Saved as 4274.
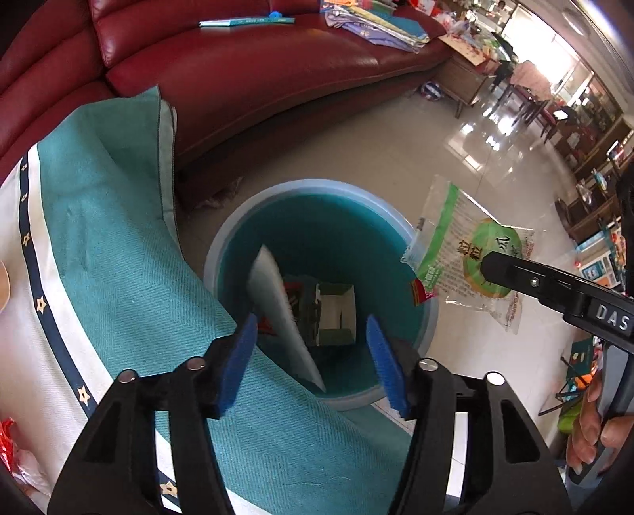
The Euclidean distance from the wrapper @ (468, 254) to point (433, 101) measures 72 in.
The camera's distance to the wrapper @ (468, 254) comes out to 5 in.
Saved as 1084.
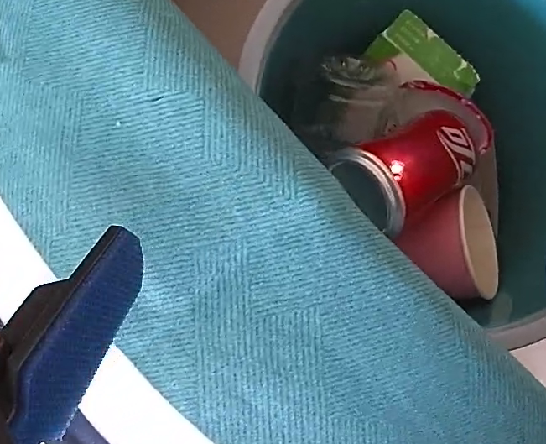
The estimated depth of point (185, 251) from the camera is 7 in.
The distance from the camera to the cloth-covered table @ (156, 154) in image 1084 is 7 in.
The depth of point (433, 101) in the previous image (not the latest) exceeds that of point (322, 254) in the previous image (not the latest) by 37 in.
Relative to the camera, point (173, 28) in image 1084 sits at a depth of 7 in.
